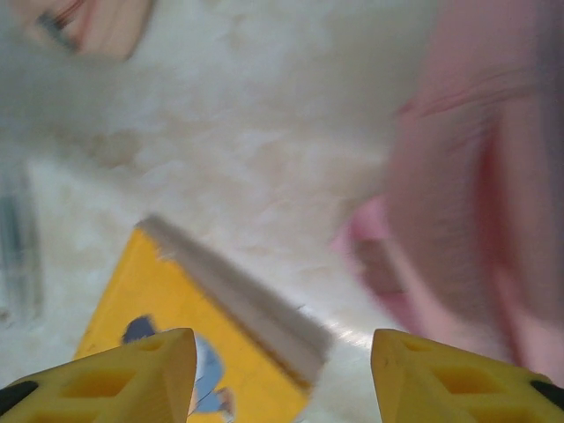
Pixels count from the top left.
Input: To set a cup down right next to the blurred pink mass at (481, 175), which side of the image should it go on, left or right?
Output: right
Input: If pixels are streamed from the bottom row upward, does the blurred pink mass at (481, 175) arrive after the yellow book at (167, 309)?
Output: yes
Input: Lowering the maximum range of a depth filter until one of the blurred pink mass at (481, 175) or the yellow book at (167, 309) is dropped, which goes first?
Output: the yellow book
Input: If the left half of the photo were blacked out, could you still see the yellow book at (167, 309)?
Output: no
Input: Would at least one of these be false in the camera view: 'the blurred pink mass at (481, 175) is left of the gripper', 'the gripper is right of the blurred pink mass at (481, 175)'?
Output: yes
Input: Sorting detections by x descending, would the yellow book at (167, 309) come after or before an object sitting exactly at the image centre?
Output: after
